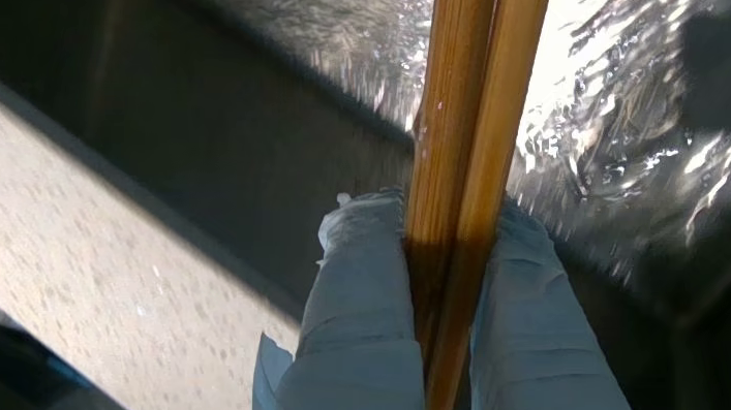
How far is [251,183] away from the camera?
1.171 feet

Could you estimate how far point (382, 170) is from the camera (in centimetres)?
43.4

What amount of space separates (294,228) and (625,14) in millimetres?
225

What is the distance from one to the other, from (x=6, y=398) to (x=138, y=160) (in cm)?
28.1

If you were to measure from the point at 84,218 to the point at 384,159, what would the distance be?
0.20 metres

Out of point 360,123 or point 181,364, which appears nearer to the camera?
point 181,364

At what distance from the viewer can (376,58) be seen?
0.45 meters

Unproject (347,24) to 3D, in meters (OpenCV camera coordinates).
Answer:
(-0.013, -0.119, 0.452)

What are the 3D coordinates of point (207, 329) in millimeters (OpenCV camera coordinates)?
(-69, 54, 285)

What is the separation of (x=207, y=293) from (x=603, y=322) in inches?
9.94

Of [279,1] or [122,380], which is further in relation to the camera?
[279,1]

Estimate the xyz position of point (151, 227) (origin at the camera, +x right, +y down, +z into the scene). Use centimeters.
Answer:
(-9.1, 1.0, 28.1)

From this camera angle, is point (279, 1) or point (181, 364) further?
point (279, 1)

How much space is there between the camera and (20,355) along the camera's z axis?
57.0 centimetres

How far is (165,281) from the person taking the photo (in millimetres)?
285

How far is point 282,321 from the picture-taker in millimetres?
272

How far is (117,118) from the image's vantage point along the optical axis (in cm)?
34.2

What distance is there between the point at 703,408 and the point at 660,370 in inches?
1.95

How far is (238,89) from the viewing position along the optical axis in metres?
0.43

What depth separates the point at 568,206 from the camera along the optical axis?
1.418 ft

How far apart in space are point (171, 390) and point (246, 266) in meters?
0.07
